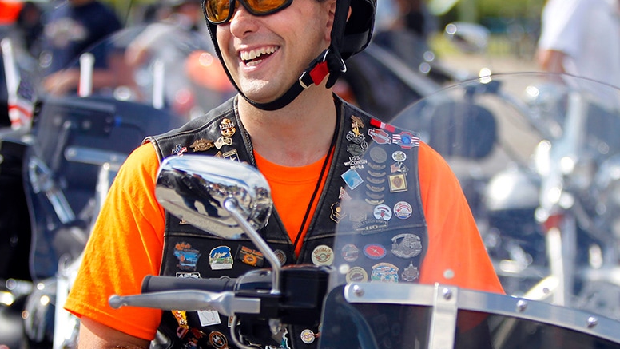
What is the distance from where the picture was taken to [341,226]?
1.77 meters

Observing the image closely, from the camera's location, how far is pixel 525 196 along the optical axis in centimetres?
473

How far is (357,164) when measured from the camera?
78.1 inches

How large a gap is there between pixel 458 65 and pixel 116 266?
1640cm

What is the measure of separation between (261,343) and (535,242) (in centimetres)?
259

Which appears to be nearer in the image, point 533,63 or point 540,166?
point 540,166

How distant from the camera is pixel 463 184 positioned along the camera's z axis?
4.44 meters

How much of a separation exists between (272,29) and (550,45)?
3.35 m

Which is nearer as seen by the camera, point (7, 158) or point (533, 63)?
point (7, 158)

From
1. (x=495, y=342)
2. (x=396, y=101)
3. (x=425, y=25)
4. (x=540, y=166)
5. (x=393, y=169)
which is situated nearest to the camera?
(x=495, y=342)

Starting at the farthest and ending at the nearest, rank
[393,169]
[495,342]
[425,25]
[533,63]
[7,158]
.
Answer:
[533,63] > [425,25] > [7,158] > [393,169] > [495,342]

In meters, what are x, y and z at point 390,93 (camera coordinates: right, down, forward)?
(0.51, -0.51, 6.65)

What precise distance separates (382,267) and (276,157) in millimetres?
534

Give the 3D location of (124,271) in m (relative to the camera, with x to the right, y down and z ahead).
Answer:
(-0.36, 0.19, 2.05)

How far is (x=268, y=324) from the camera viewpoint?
1.74m

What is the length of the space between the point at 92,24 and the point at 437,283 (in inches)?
183

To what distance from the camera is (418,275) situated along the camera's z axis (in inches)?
69.9

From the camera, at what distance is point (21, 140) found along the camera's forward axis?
359 cm

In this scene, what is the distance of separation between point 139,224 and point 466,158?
242 centimetres

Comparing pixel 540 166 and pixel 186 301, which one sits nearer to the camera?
pixel 186 301

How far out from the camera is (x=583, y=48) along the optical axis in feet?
17.3

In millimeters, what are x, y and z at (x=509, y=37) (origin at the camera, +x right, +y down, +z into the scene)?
(5492, -3789, 28928)

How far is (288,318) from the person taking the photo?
1629 millimetres
